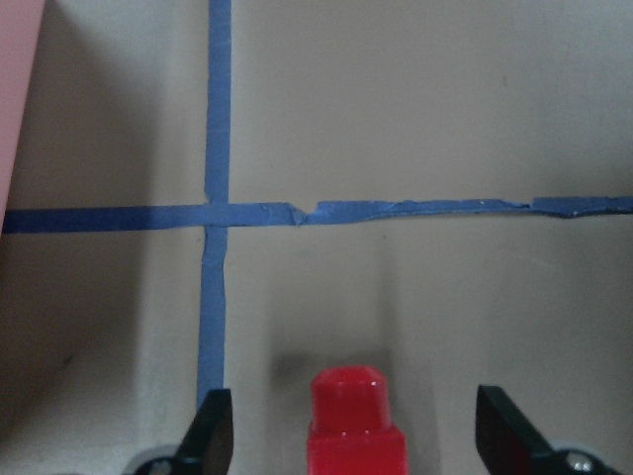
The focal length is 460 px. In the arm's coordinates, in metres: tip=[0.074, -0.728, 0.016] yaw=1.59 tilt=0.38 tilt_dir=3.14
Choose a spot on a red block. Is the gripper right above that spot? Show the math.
Red block: at (354, 439)
Spot straight below the gripper: (352, 403)
Offset right in the picture ≈ -0.001 m
Offset up in the picture ≈ -0.011 m
Picture right, in the arm's axes = (cos(yaw), sin(yaw)) = (cos(1.59), sin(1.59)) = (-0.019, 1.000)
Picture up, in the arm's axes = (-sin(yaw), cos(yaw)) = (-1.000, -0.019)
Move = offset right × picture right + offset up × picture up = -0.001 × (-0.019, 1.000) + (-0.011) × (-1.000, -0.019) = (0.011, -0.001) m
Goal = tip + move = (0.074, -0.728) + (0.011, -0.001) = (0.085, -0.729) m
Distance to move = √(0.011² + (-0.001)²) = 0.011 m
Lined up (within 0.02 m)? 0.011 < 0.02, so yes
